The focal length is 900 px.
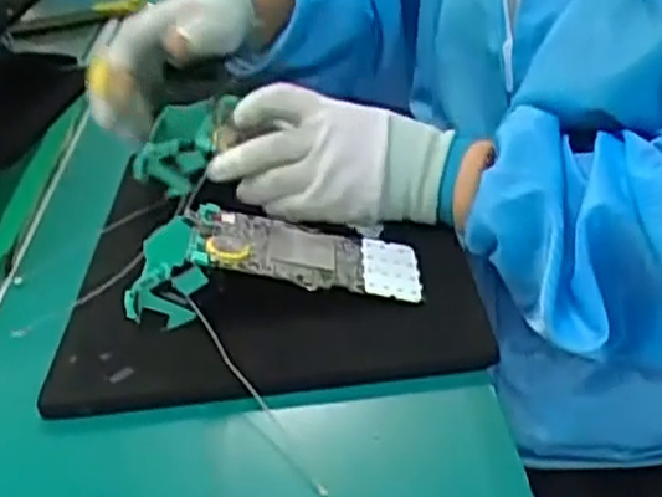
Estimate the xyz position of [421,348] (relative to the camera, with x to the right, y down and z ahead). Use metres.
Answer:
(0.049, 0.054, 0.490)

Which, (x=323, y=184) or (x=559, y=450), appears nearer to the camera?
(x=323, y=184)

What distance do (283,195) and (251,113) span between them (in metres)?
0.06

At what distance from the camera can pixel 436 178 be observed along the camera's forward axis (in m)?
0.63

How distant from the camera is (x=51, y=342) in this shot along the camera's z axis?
533 mm

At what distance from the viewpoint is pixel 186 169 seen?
57.9 cm

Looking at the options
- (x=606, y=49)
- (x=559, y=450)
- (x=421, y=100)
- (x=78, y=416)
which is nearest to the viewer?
(x=78, y=416)

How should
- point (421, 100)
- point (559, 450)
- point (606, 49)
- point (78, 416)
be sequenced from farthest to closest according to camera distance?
1. point (421, 100)
2. point (559, 450)
3. point (606, 49)
4. point (78, 416)

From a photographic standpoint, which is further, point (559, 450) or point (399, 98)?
point (399, 98)

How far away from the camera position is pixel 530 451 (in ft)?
2.06

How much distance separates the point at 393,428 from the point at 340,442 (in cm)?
2.9

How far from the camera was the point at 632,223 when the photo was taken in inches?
19.40

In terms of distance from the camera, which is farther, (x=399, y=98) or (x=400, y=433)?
(x=399, y=98)

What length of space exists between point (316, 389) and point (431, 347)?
0.07 m

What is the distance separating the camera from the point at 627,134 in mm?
537

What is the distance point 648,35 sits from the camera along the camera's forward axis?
520 millimetres

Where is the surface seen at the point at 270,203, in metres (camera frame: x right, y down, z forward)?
(-0.039, -0.029, 0.572)

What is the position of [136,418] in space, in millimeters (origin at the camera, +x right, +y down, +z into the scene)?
(-103, 90, 471)

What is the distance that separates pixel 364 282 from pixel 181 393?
12.3cm

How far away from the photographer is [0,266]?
623mm

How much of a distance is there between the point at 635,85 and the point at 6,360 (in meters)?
0.40

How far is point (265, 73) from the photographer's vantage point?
0.70 m

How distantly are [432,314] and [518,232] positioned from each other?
68 mm
